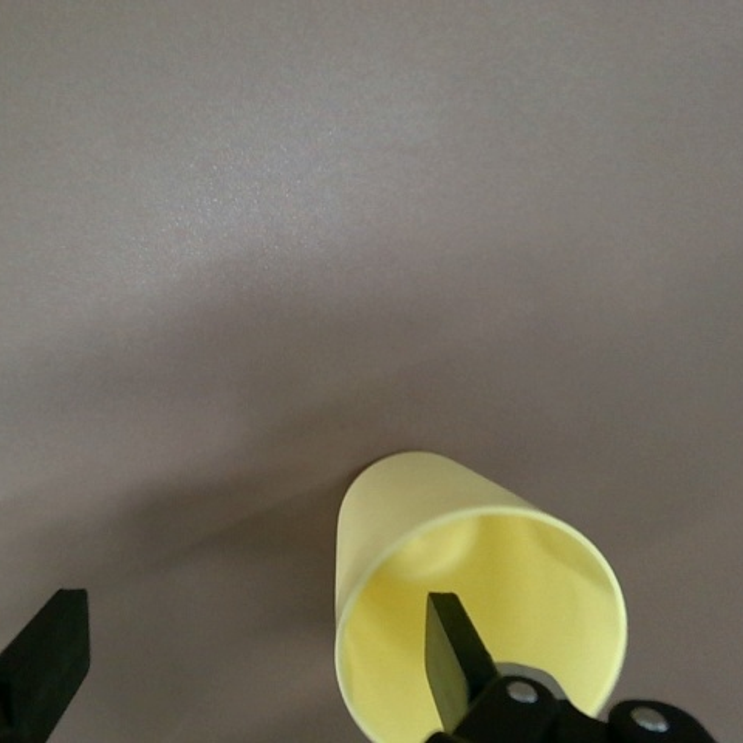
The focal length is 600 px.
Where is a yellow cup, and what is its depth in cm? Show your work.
Pixel: (424, 527)
Edges: (336, 597), (621, 597)
Apparent span = 621 - 336 = 285 px
Physical span ≈ 7.9 cm
Depth = focal length × physical span / apparent span = 600 × 7.9 / 285 = 16.6 cm
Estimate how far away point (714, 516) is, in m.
0.240
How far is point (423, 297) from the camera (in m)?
0.216
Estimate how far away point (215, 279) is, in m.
0.211
